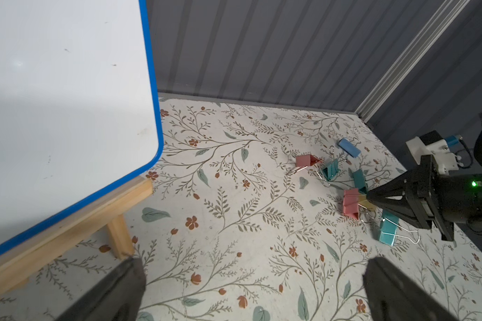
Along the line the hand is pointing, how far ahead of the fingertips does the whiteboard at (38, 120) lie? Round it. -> roughly 0.07 m
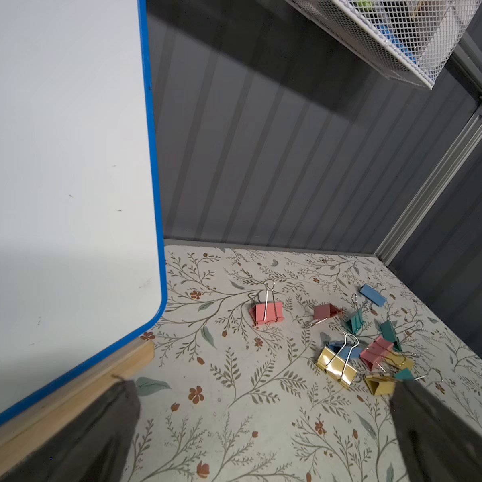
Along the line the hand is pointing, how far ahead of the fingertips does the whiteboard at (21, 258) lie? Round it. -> roughly 0.06 m
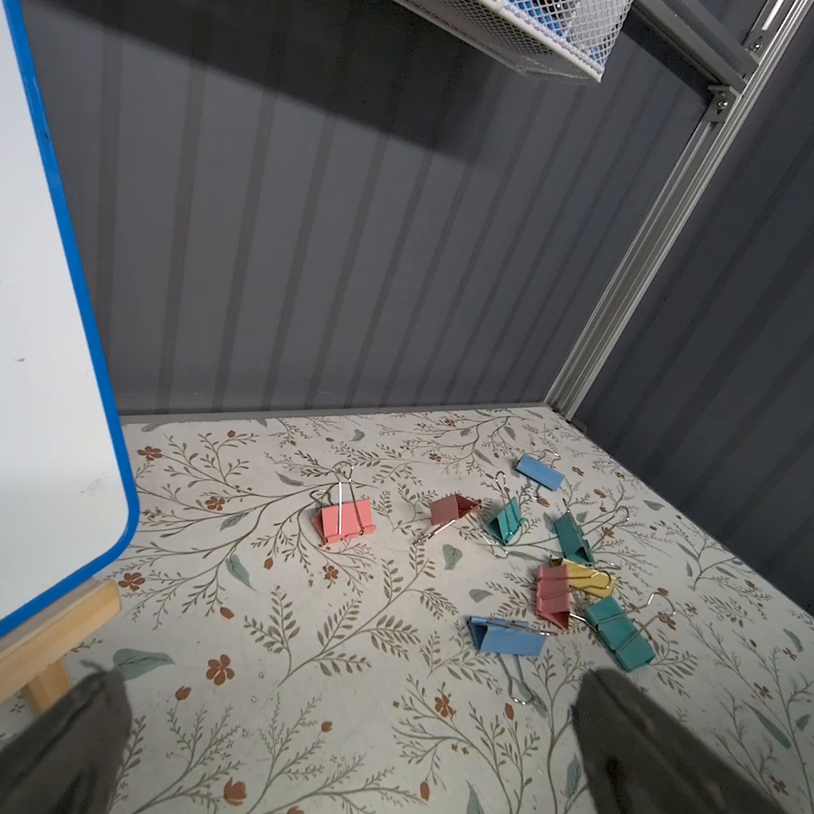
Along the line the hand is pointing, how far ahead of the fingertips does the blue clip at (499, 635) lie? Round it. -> roughly 0.18 m
